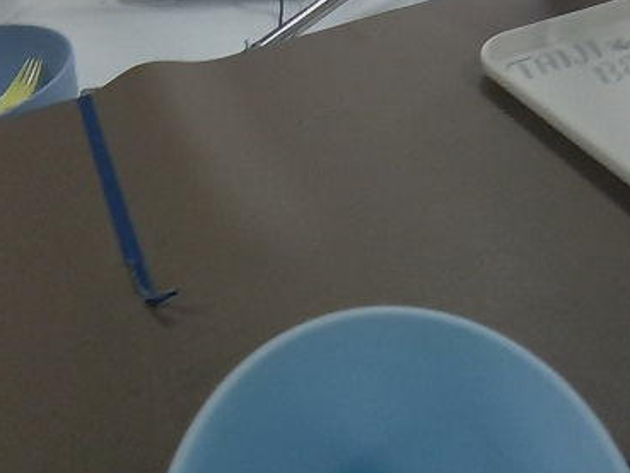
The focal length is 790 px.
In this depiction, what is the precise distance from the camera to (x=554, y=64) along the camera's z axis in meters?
0.490

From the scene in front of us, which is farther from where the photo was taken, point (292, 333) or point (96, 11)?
point (96, 11)

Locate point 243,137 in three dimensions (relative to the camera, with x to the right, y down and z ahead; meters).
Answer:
(-0.043, -0.060, 0.476)

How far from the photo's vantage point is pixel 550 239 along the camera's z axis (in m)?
0.370

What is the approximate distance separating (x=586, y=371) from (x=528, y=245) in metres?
0.078

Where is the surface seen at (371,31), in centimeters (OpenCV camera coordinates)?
(4.0, -14.7, 56.6)

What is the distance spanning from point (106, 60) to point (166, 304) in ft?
1.684

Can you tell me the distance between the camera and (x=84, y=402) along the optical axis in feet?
1.086

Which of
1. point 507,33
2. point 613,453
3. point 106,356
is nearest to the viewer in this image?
point 613,453

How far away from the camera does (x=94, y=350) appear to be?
0.354 meters

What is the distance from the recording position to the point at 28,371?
0.349 metres

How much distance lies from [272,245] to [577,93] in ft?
0.678

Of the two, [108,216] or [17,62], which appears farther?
[17,62]

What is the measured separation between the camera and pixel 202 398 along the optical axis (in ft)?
1.064

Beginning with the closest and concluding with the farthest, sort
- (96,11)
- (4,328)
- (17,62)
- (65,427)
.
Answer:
(65,427) → (4,328) → (17,62) → (96,11)

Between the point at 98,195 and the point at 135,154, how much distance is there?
4.1cm

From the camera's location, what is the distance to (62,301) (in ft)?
1.255

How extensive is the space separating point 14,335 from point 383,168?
0.204 meters

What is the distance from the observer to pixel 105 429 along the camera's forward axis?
31.9 centimetres

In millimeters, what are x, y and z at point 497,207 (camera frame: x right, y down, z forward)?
(91, -14, 394)

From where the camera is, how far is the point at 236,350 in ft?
1.124

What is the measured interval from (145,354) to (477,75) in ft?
0.902

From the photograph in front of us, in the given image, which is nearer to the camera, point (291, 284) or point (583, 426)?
point (583, 426)
